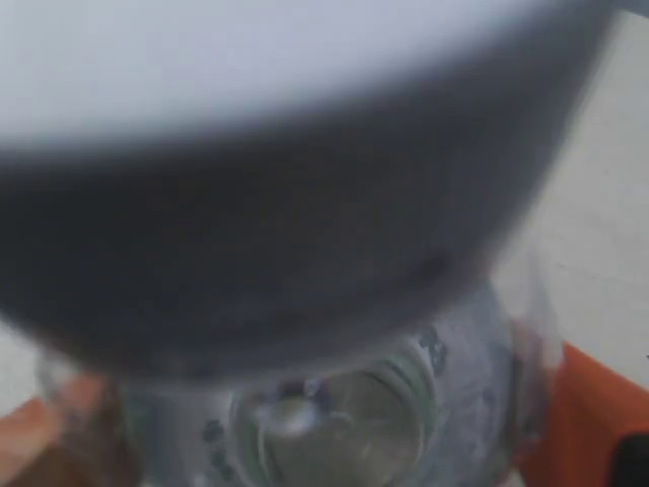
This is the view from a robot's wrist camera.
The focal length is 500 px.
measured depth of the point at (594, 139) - 11.5 inches
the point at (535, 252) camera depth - 10.2 inches
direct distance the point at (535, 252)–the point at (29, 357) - 10.3 inches
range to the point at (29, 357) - 10.0 inches
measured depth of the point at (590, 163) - 11.2 inches
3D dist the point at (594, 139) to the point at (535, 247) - 3.3 inches
